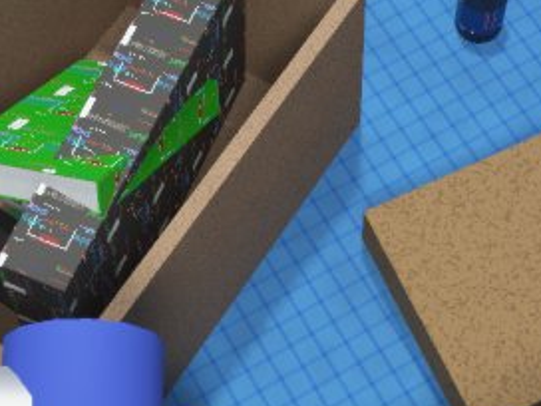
[request] What's the depth to the spot at column 277, row 237? Roughly is fine. Tell me briefly.
[reply] Looks like 1178 millimetres.
[request] In this picture, how far from the camera is the box at column 130, row 120? Roughly is fine. Tell me briefly.
[reply] 941 millimetres from the camera.
[request] For the spot at column 259, row 138 and the bottle at column 482, row 0, whose distance to the camera is larger? Answer in a sentence.
[reply] The bottle at column 482, row 0 is the farther one.
